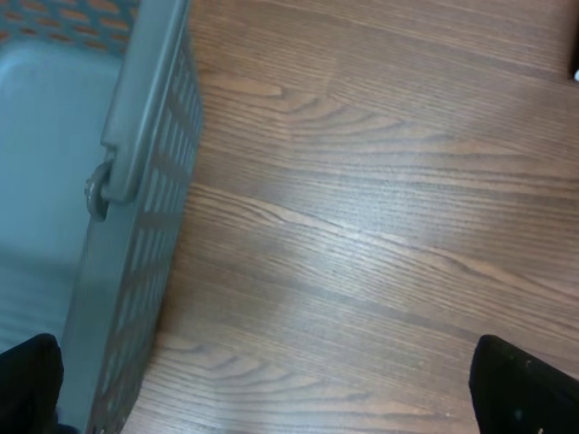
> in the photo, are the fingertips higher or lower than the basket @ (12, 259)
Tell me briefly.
The fingertips are lower in the photo.
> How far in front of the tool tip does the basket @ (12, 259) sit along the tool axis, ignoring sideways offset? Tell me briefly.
0.280 m ahead.
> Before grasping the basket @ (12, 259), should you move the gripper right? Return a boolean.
false
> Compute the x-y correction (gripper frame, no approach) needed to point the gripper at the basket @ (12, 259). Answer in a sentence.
It's 0.263 m left and 0.149 m down in the gripper's frame.
